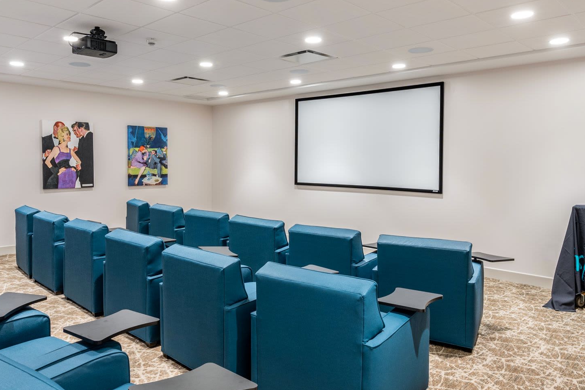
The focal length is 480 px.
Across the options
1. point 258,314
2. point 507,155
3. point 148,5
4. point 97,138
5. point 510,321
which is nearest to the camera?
point 258,314

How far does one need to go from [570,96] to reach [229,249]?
4.62 m

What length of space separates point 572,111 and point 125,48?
17.6 ft

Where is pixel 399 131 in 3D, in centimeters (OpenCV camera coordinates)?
(163, -95, 785)

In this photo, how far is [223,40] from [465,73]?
3.71m

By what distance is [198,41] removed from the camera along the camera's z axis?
17.3ft

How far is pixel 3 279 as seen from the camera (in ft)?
18.5

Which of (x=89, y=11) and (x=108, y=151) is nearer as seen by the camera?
(x=89, y=11)

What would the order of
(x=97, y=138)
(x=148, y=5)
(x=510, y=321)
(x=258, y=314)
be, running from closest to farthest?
1. (x=258, y=314)
2. (x=148, y=5)
3. (x=510, y=321)
4. (x=97, y=138)

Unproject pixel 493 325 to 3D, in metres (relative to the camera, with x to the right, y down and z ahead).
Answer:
(1.87, 1.24, 4.67)

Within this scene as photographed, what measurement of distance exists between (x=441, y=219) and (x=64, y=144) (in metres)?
6.35

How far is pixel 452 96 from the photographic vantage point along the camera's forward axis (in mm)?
7352

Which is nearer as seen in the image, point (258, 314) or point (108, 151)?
point (258, 314)

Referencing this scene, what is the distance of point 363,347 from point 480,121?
5.51m

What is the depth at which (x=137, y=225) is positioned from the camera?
22.5ft

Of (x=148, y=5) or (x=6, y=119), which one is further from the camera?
(x=6, y=119)

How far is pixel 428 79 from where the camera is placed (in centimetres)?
762

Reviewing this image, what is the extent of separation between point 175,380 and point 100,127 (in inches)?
312

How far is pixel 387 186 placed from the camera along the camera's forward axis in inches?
315

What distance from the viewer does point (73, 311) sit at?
452cm

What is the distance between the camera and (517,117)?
22.2 ft

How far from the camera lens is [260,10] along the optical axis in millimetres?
4315

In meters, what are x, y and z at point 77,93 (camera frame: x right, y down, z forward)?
(-3.83, -1.79, 8.35)
